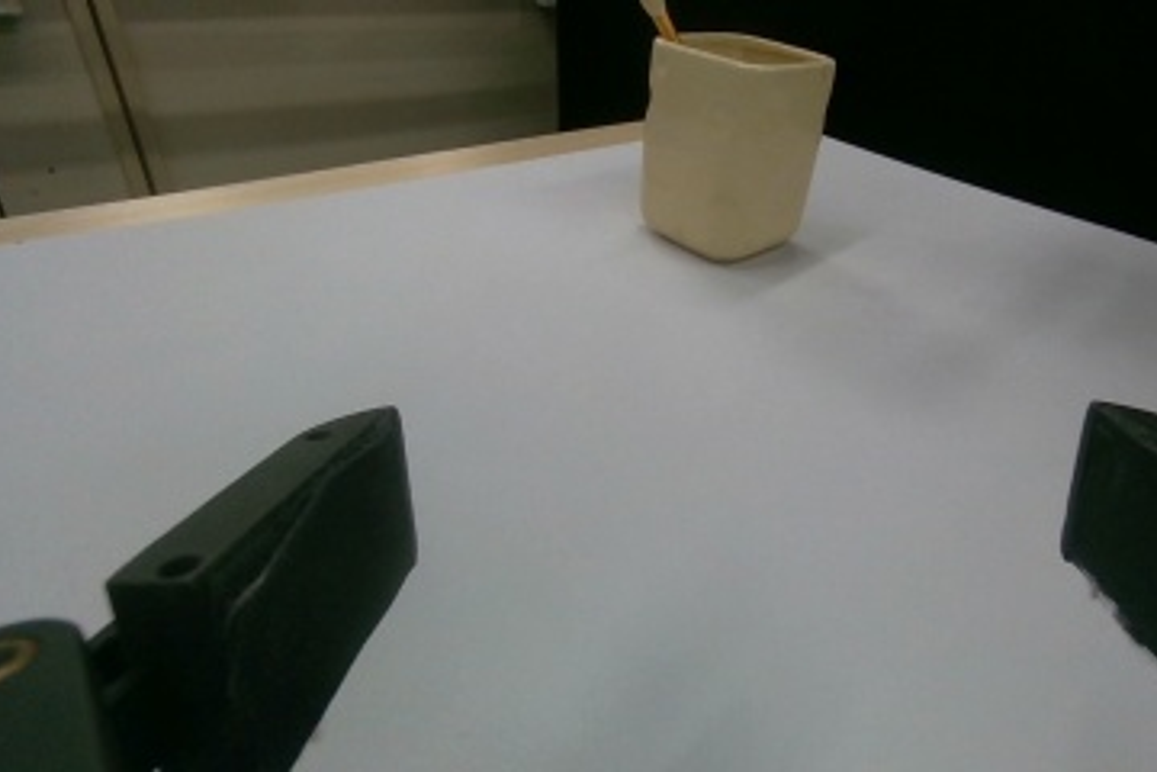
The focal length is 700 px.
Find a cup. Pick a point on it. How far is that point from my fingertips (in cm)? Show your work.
Where the fingertips would meet: at (727, 432), depth ≈ 11.4 cm
Cup: at (740, 88), depth ≈ 35.0 cm
Ahead = object depth − fingertip depth = 35.0 − 11.4 = 23.6 cm
Right of the fingertips ≈ 2.7 cm
Down from the fingertips ≈ -15.7 cm
Distance = √(ahead² + right² + down²) = √(23.6² + 2.7² + (-15.7)²) = 28.5 cm
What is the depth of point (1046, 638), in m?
0.22
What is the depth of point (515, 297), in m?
0.35
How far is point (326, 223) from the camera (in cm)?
39.4
